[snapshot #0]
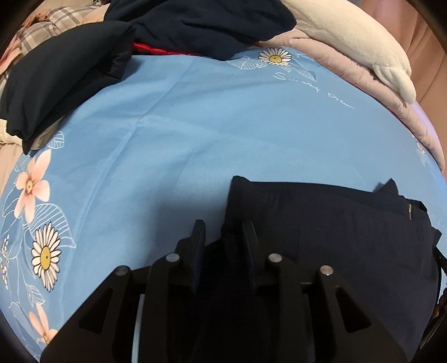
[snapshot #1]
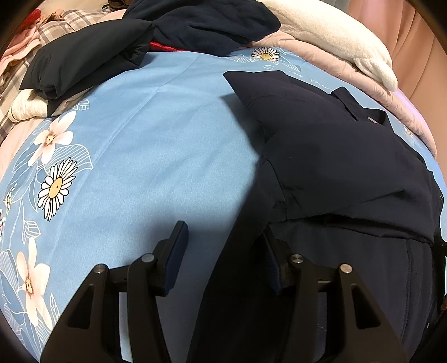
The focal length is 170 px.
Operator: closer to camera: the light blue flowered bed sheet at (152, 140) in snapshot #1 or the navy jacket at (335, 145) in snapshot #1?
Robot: The navy jacket is closest.
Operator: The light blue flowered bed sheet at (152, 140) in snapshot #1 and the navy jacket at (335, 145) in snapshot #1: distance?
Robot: Around 15.7 cm, point to point.
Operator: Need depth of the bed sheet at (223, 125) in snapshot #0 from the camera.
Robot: 17.3 cm or so.
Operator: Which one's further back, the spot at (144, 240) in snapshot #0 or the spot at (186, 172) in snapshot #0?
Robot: The spot at (186, 172) in snapshot #0, by depth.
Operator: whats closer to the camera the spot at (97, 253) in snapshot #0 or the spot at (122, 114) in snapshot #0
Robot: The closer one is the spot at (97, 253) in snapshot #0.
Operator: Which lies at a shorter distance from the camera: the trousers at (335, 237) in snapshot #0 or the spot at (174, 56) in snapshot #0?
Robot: That's the trousers at (335, 237) in snapshot #0.
